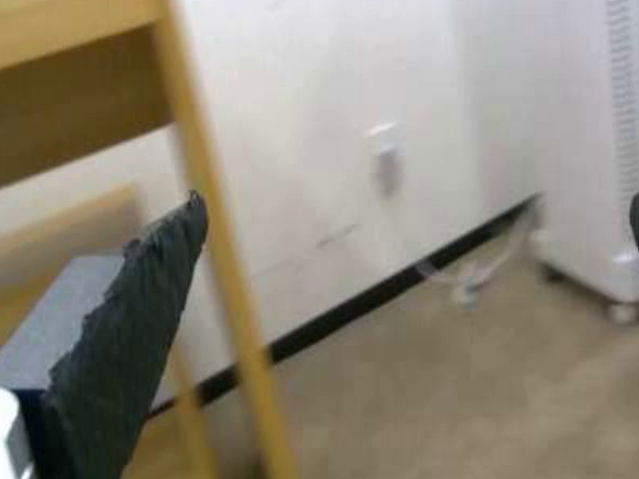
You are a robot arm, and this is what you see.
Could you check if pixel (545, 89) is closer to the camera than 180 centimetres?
Yes
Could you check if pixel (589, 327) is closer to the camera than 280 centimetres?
Yes
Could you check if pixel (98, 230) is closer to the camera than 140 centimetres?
Yes
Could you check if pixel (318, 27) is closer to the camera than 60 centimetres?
No
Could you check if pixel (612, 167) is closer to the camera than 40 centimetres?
No
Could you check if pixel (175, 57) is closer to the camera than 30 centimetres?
No
